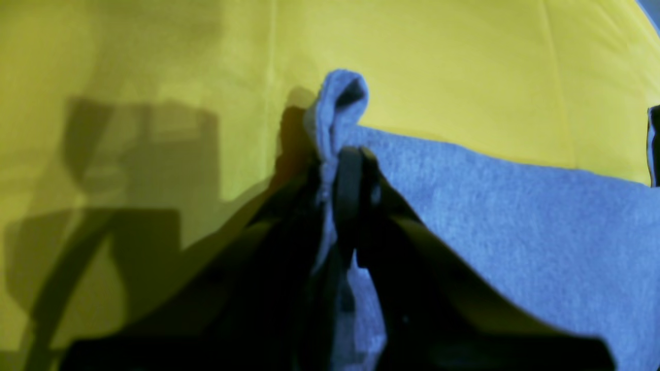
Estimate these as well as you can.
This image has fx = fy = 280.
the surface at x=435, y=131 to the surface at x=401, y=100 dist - 2.7 cm.
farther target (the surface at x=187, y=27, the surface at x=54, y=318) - The surface at x=187, y=27.
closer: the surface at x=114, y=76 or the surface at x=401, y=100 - The surface at x=114, y=76.
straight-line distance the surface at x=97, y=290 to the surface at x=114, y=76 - 7.5 cm.
